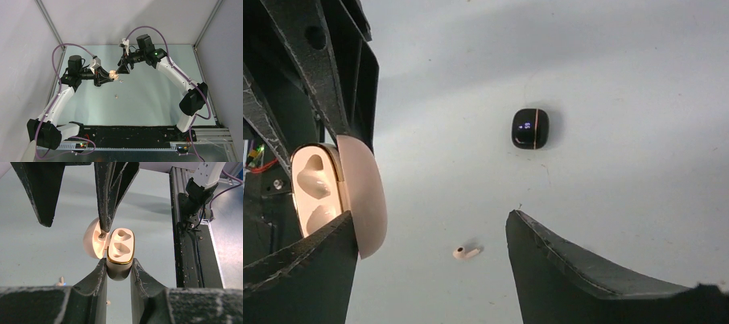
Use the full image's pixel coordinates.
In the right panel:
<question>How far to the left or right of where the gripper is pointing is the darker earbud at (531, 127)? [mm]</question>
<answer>Right: 118 mm</answer>
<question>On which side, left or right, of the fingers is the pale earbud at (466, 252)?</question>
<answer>Right</answer>
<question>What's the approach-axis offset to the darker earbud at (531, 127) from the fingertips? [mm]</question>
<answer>233 mm</answer>
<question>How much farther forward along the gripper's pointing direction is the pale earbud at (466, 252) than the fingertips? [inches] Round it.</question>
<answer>5 in</answer>
